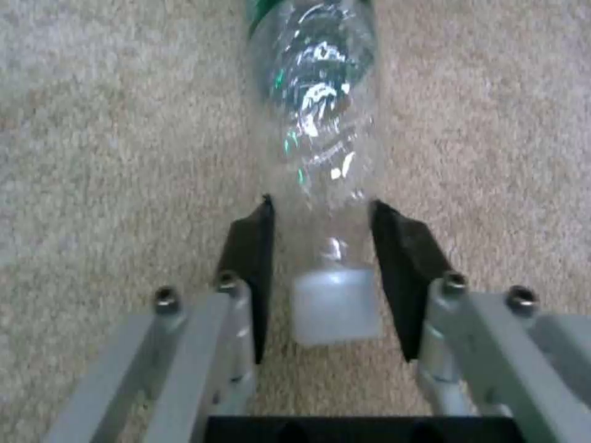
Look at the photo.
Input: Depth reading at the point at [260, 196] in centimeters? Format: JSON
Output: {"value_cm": 14.6}
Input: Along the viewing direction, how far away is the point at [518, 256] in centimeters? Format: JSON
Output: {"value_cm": 17.8}
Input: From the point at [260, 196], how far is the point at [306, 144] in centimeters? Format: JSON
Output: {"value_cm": 3.5}
